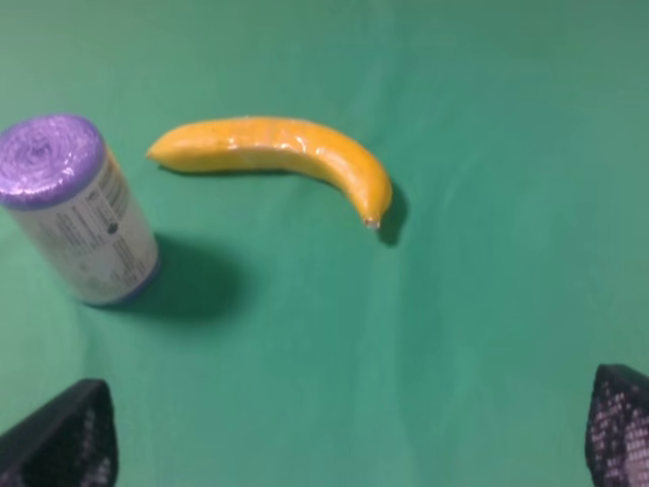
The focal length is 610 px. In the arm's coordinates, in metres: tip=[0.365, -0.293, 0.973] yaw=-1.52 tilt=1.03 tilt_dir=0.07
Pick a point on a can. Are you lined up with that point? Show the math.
Can: pixel (76, 210)
Spot straight below the gripper: below the picture
Error right in the picture ≈ -0.138 m
Error up in the picture ≈ 0.162 m
Picture right, in the arm's axes = (cos(yaw), sin(yaw)) = (cos(-1.52), sin(-1.52)) = (0.051, -0.999)
Picture up, in the arm's axes = (-sin(yaw), cos(yaw)) = (0.999, 0.051)
Move = error right · picture right + error up · picture up = -0.138 · (0.051, -0.999) + 0.162 · (0.999, 0.051) = (0.155, 0.146) m
Goal = tip + move = (0.365, -0.293) + (0.155, 0.146) = (0.520, -0.147) m
Length of the move = √(0.155² + 0.146²) = 0.213 m
Lined up (within 0.02 m)? 0.213 ≥ 0.02, so no
